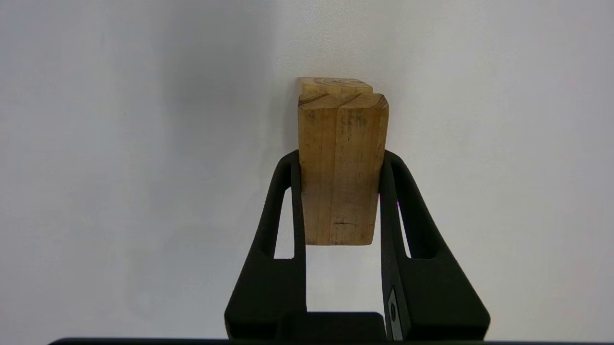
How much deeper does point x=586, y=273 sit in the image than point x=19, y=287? 63 mm.
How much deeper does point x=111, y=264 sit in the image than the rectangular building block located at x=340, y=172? 61 mm.
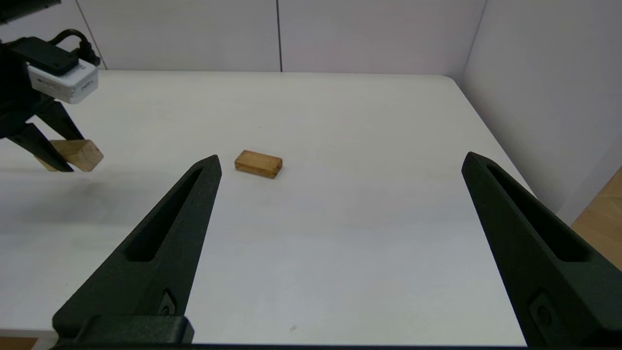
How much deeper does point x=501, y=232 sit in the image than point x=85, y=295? 31 mm.
